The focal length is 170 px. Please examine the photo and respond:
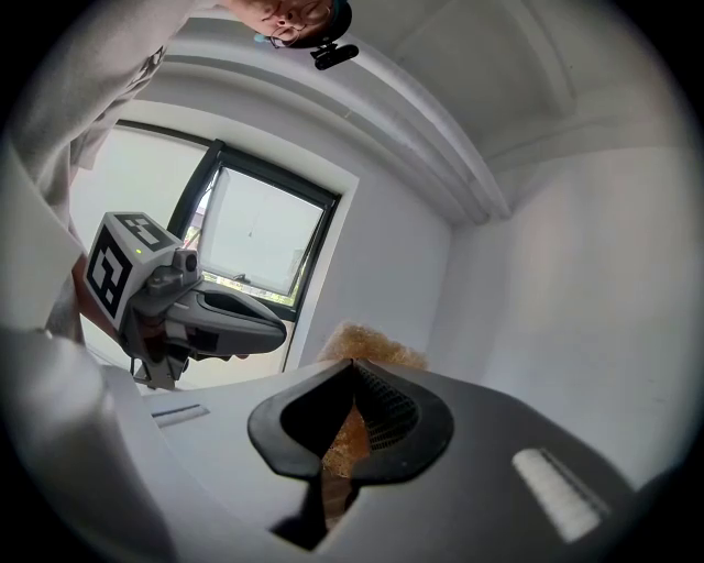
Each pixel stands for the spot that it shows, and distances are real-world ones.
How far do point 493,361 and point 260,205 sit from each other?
192.5 cm

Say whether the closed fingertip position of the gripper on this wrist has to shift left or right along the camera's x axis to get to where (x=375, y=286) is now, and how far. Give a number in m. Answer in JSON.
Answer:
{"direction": "right", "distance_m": 0.142}

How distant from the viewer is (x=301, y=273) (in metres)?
1.123

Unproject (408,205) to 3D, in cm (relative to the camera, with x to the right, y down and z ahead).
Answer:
(40.0, -53.7, 112.2)

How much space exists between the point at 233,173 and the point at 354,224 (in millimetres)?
973

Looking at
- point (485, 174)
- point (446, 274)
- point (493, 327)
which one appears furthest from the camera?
point (446, 274)

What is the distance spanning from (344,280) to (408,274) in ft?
1.663

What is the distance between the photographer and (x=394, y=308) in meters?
1.105

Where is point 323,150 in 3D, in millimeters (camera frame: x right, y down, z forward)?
(-168, -726, 793)

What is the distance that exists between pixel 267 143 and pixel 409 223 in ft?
3.451

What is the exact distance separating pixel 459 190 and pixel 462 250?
530 mm

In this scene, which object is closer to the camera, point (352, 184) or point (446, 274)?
point (352, 184)

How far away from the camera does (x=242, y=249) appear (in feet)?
3.653

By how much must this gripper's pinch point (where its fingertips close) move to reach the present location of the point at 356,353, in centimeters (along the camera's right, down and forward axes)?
(0.9, 0.1, 0.8)

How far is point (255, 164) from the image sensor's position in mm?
864

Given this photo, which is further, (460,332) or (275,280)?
(275,280)

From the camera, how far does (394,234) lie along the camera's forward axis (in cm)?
106.2

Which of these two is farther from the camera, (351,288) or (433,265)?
(433,265)

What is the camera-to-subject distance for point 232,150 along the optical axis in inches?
30.43

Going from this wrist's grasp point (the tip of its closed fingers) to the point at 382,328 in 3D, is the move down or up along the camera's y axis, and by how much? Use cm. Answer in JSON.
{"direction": "down", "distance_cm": 27.6}

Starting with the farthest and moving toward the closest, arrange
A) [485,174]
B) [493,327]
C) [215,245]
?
[215,245], [493,327], [485,174]

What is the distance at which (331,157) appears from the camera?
2.679ft

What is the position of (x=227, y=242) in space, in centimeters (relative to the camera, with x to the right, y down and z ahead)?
(-94.9, -27.1, 105.6)

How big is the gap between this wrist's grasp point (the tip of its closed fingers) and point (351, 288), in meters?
0.820

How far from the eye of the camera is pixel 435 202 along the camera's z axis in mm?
1209

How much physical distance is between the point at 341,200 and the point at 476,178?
2.940 feet

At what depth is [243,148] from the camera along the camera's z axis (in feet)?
2.614
